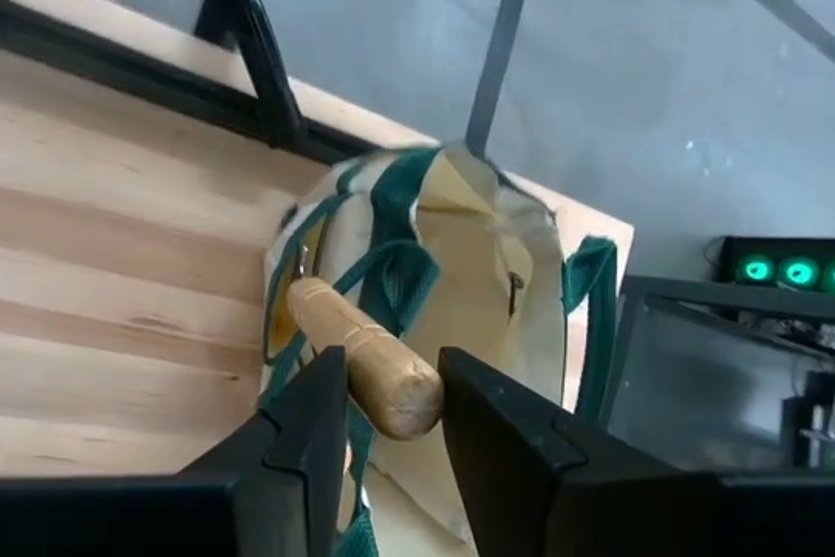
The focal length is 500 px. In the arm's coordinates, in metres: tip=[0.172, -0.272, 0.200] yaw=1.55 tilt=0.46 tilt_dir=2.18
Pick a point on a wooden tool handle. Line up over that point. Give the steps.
Wooden tool handle: at (396, 384)
Where the gripper would land: (401, 364)
Error right in the image ≈ -0.008 m
Error up in the image ≈ 0.000 m
Image right, in the arm's axes = (cos(yaw), sin(yaw)) = (cos(1.55), sin(1.55)) = (0.021, 1.000)
Image up, in the arm's axes = (-sin(yaw), cos(yaw)) = (-1.000, 0.021)
Move = error right * image right + error up * image up = -0.008 * (0.021, 1.000) + 0.000 * (-1.000, 0.021) = (0.000, -0.008) m
New position = tip + move = (0.172, -0.272) + (0.000, -0.008) = (0.172, -0.280) m
Length of the move = sqrt(0.000^2 + (-0.008)^2) = 0.008 m
Lined up before the move (within 0.02 m)? 0.008 < 0.02, so yes
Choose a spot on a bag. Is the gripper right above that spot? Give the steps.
Bag: at (407, 265)
Where the gripper would land: (401, 364)
Error right in the image ≈ 0.031 m
Error up in the image ≈ 0.017 m
Image right, in the arm's axes = (cos(yaw), sin(yaw)) = (cos(1.55), sin(1.55)) = (0.021, 1.000)
Image up, in the arm's axes = (-sin(yaw), cos(yaw)) = (-1.000, 0.021)
Move = error right * image right + error up * image up = 0.031 * (0.021, 1.000) + 0.017 * (-1.000, 0.021) = (-0.016, 0.031) m
New position = tip + move = (0.172, -0.272) + (-0.016, 0.031) = (0.156, -0.241) m
Length of the move = sqrt((-0.016)^2 + 0.031^2) = 0.035 m
Lined up (within 0.02 m)? 0.035 >= 0.02, so no
